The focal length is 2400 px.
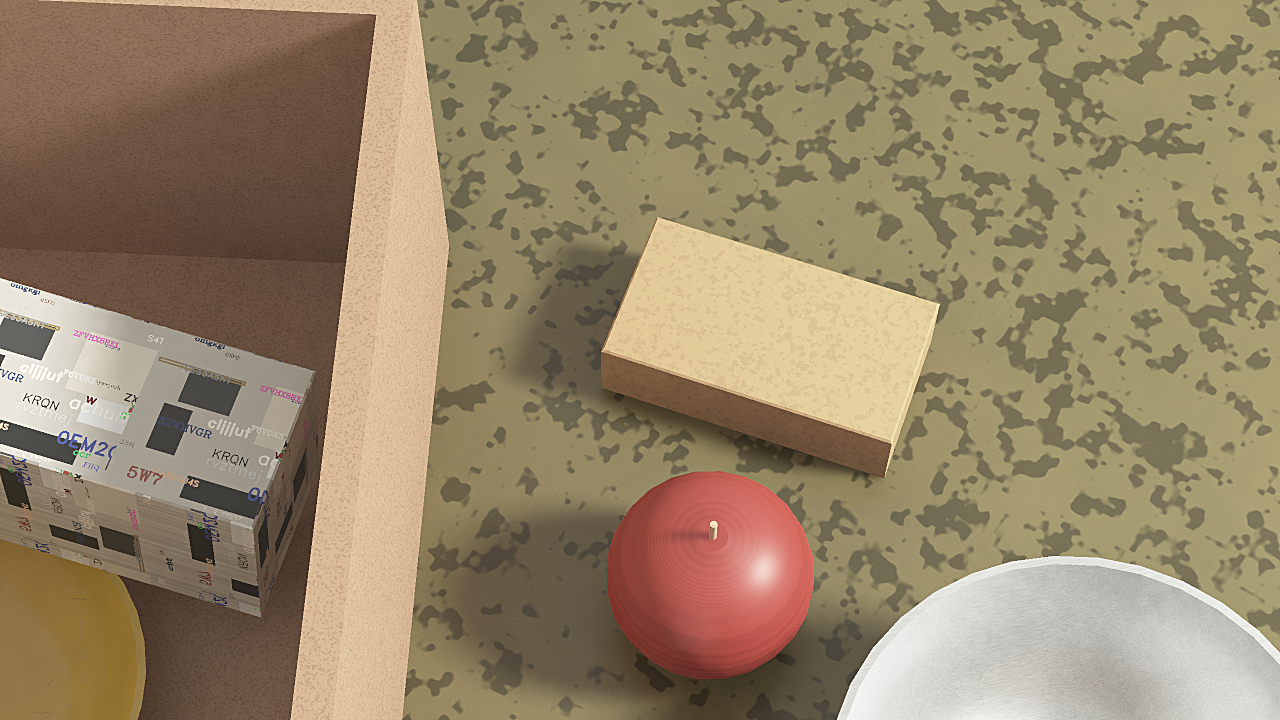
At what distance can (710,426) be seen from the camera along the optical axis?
916mm

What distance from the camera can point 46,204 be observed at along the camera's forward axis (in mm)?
917

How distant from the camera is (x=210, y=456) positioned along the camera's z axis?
0.80m

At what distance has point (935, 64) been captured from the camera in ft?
3.26

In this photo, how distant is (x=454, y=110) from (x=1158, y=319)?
0.29m

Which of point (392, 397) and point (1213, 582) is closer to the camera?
point (392, 397)

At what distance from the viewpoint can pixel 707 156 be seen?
973 millimetres

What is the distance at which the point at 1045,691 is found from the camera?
85.3 centimetres

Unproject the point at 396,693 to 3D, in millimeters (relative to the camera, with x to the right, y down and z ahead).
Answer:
(-85, 117, 840)

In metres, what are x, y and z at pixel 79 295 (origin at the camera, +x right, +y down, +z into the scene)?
(-0.219, -0.025, 0.938)

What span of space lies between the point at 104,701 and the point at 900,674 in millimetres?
280

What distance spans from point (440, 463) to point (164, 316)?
0.412ft

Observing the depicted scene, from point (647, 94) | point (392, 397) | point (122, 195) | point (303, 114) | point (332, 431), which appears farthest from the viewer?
point (647, 94)

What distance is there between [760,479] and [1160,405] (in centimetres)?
15.7

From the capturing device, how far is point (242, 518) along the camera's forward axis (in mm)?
786

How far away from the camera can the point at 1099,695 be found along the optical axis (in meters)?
0.85
